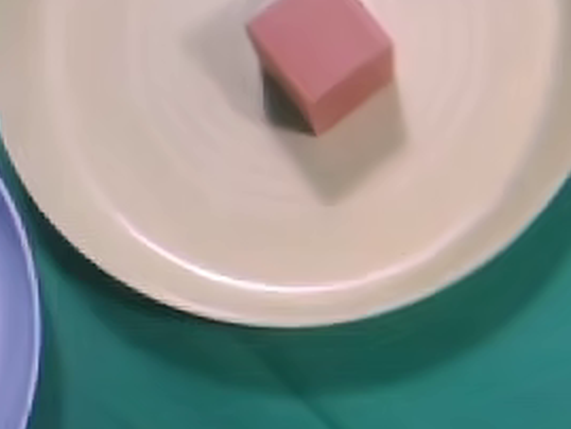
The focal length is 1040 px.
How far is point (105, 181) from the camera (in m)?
0.348
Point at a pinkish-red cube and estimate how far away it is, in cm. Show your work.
Position in the image: (317, 39)
Edge pixels: (278, 83), (370, 12)
Apparent size = sqrt((370 - 278)^2 + (83 - 12)^2) = 116 px
True size ≈ 3.7 cm
Distance = focal length * true size / apparent size = 1040 * 3.7 / 116 = 33.2 cm
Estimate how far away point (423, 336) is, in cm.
34.7
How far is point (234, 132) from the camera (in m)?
0.356
